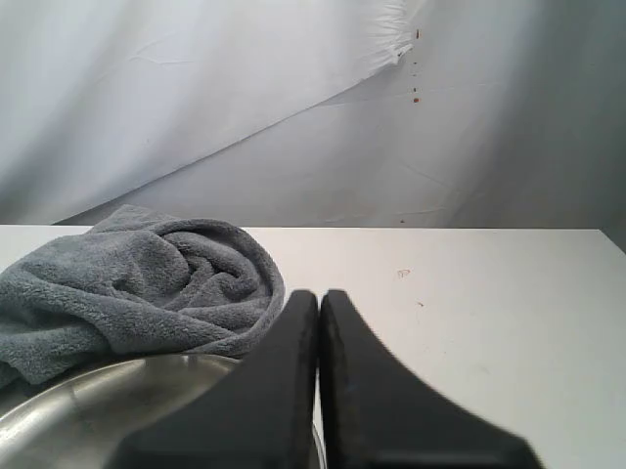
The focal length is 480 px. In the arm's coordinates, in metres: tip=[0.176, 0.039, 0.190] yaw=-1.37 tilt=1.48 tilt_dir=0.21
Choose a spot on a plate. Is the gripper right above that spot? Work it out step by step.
Plate: at (118, 409)
Where the gripper would land: below the image
Gap right in the image ≈ -0.164 m
Gap up in the image ≈ 0.189 m
Image right, in the arm's axes = (cos(yaw), sin(yaw)) = (cos(-1.37), sin(-1.37)) = (0.199, -0.980)
Image up, in the arm's axes = (-sin(yaw), cos(yaw)) = (0.980, 0.199)
Move = gap right * image right + gap up * image up = -0.164 * (0.199, -0.980) + 0.189 * (0.980, 0.199) = (0.153, 0.198) m
Goal = tip + move = (0.176, 0.039) + (0.153, 0.198) = (0.329, 0.237) m
Distance to move = sqrt(0.153^2 + 0.198^2) = 0.250 m
Lined up (within 0.02 m)? 0.250 >= 0.02, so no
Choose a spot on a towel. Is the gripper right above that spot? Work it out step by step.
Towel: at (137, 283)
Where the gripper would land: below the image
Gap right in the image ≈ -0.182 m
Gap up in the image ≈ 0.314 m
Image right, in the arm's axes = (cos(yaw), sin(yaw)) = (cos(-1.37), sin(-1.37)) = (0.199, -0.980)
Image up, in the arm's axes = (-sin(yaw), cos(yaw)) = (0.980, 0.199)
Move = gap right * image right + gap up * image up = -0.182 * (0.199, -0.980) + 0.314 * (0.980, 0.199) = (0.272, 0.241) m
Goal = tip + move = (0.176, 0.039) + (0.272, 0.241) = (0.448, 0.280) m
Distance to move = sqrt(0.272^2 + 0.241^2) = 0.363 m
Lined up (within 0.02 m)? 0.363 >= 0.02, so no
